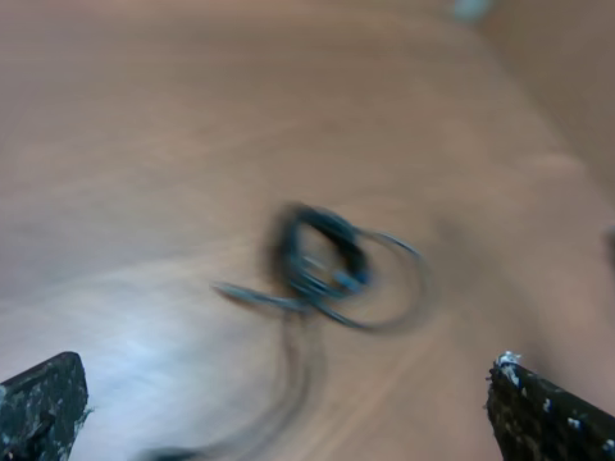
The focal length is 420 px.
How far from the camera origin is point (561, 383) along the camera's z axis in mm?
485

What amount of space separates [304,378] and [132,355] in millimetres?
133

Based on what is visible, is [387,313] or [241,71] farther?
[241,71]

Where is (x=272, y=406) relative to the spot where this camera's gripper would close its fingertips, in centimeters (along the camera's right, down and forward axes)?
(-2.2, 9.8, 21.5)

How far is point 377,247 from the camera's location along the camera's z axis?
1.472ft

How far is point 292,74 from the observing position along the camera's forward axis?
533 mm

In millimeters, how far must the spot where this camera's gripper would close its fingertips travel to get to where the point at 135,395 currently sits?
219

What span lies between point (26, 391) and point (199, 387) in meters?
0.235

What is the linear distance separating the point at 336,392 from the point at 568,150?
0.775 meters

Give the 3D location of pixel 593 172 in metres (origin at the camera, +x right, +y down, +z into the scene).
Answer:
(0.574, -0.117, 0.850)

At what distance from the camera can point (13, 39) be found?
0.359m

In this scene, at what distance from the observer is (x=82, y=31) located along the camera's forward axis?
40.1cm

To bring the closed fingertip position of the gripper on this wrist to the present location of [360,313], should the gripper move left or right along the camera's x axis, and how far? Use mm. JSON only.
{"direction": "right", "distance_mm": 54}

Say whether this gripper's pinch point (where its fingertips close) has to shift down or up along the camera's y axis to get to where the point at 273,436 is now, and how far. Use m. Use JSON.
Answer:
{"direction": "down", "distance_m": 0.115}

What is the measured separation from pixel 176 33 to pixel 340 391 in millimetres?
416

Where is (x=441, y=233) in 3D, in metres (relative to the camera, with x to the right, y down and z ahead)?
(0.163, 0.004, 0.516)

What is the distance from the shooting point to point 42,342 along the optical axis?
0.846 ft

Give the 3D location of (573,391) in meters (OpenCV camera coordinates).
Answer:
(0.308, 0.186, 0.489)

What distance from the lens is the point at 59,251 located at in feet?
0.952

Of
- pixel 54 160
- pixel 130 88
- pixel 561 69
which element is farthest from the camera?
pixel 561 69

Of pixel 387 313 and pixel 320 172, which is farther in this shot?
pixel 320 172

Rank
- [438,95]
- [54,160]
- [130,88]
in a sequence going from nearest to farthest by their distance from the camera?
[54,160] < [130,88] < [438,95]

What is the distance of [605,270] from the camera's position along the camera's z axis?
2.215ft

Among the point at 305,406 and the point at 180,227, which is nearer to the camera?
the point at 305,406

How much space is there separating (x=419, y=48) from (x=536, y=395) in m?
0.792

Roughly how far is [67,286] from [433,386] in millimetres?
325

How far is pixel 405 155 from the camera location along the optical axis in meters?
0.565
